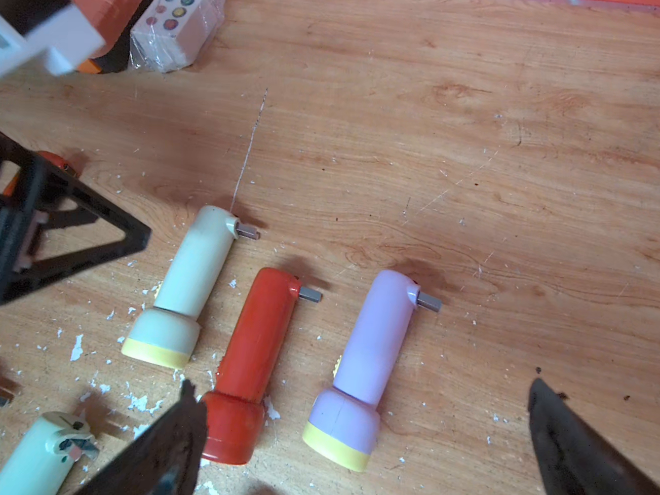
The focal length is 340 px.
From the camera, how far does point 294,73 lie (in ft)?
1.297

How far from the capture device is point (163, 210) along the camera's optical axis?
0.358m

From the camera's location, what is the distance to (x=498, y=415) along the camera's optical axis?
244 mm

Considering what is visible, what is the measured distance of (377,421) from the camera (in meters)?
0.232

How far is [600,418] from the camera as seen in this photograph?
231 millimetres

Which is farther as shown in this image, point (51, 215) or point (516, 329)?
point (516, 329)

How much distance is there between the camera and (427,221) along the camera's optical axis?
304mm

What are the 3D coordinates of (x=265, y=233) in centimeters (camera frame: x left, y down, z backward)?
(5.8, -1.4, -32.8)

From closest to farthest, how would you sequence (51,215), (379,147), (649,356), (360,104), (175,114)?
(51,215), (649,356), (379,147), (360,104), (175,114)

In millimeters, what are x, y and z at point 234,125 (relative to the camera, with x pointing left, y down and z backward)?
(104, -127, -381)

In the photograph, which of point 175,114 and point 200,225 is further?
point 175,114

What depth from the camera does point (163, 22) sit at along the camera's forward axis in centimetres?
40.2

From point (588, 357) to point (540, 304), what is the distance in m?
0.046

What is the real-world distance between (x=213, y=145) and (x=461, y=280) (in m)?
0.286

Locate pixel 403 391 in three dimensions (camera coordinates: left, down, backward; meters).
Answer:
(-0.057, 0.100, -0.262)

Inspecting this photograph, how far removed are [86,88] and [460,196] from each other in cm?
46.3

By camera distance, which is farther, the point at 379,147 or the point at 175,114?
the point at 175,114

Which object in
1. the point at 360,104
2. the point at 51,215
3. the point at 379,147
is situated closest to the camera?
the point at 51,215

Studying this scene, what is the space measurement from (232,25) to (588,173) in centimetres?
45.1

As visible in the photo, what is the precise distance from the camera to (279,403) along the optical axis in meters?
0.276

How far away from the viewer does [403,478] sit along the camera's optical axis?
0.244 m

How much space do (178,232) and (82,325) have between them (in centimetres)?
10.6

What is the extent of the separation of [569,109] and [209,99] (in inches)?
15.55
